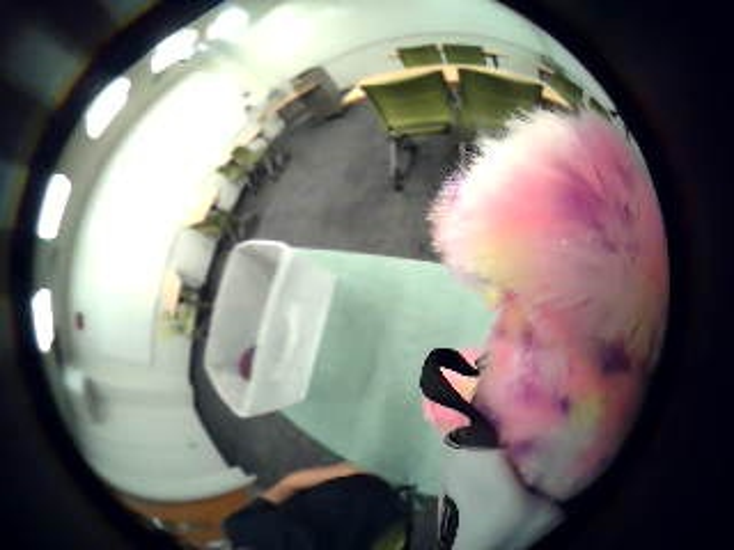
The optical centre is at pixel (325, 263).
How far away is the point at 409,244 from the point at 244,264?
3.173 feet

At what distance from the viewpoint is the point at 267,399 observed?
11.00 inches

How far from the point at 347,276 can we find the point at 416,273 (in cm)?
15.6

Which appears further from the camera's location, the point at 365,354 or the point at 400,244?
the point at 400,244

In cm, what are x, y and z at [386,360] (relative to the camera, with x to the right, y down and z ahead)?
(11.8, 19.2, 30.9)

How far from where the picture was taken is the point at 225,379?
33.5 centimetres

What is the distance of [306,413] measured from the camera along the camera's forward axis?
338mm

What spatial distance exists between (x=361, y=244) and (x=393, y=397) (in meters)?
1.050

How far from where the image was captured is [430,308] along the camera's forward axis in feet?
0.987

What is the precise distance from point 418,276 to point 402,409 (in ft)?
0.869

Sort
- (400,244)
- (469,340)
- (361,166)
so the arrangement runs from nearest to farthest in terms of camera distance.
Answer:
1. (469,340)
2. (400,244)
3. (361,166)

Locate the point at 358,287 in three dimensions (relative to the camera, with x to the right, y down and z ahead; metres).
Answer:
(0.074, 0.055, 0.394)

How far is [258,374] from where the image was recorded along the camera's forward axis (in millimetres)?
262

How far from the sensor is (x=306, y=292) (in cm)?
32.6

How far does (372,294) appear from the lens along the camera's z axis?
1.221 feet

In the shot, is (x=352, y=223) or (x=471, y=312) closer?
(x=471, y=312)

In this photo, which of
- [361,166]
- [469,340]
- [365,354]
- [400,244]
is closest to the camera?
[469,340]

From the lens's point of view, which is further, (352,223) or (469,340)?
(352,223)

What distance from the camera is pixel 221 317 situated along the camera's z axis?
39.2 cm

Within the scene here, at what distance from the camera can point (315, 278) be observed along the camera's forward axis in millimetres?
342

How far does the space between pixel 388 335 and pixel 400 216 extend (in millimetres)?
1021

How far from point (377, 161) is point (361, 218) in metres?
0.645

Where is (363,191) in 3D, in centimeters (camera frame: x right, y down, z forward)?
(31.3, -60.2, 140.7)
